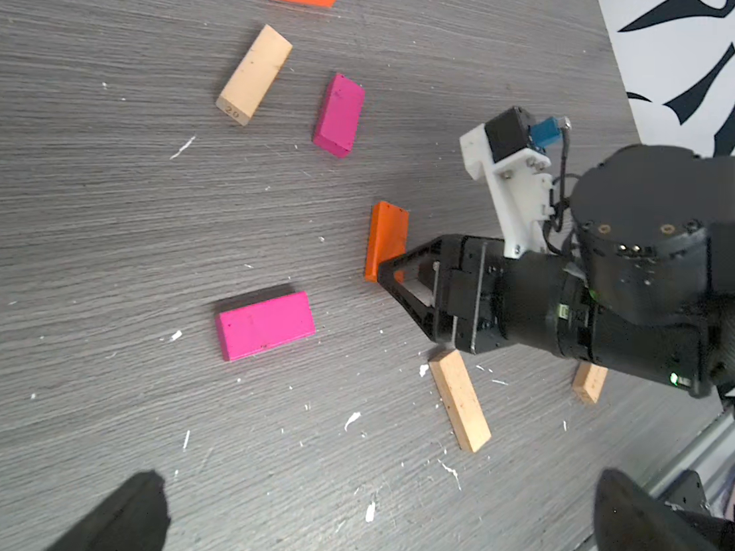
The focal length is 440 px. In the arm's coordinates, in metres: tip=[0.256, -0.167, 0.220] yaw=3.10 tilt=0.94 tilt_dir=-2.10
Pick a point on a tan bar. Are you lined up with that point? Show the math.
Tan bar: at (458, 400)
Where the gripper would land, going straight down: (180, 444)
Error right in the image: about 0.206 m
Error up in the image: about 0.024 m
Image right, in the arm's axes = (cos(yaw), sin(yaw)) = (cos(3.10), sin(3.10)) = (-0.999, 0.042)
Image up, in the arm's axes = (-sin(yaw), cos(yaw)) = (-0.042, -0.999)
Move = error right * image right + error up * image up = 0.206 * (-0.999, 0.042) + 0.024 * (-0.042, -0.999) = (-0.207, -0.015) m
Goal = tip + move = (0.256, -0.167) + (-0.207, -0.015) = (0.049, -0.182) m
Length of the move = sqrt((-0.207)^2 + (-0.015)^2) = 0.208 m
Lined up (within 0.02 m)? 0.208 >= 0.02, so no
